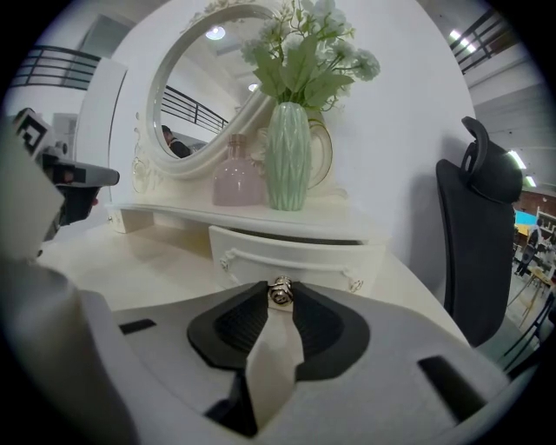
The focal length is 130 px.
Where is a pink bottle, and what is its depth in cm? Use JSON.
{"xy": [235, 180], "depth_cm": 16.9}
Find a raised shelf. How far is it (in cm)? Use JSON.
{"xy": [187, 213], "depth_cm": 14.3}
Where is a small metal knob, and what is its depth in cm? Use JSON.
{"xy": [280, 292], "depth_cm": 10.1}
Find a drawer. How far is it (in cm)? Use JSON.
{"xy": [292, 254], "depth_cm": 10.6}
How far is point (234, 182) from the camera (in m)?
0.169
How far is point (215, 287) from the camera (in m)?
0.144
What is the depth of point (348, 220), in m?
0.132
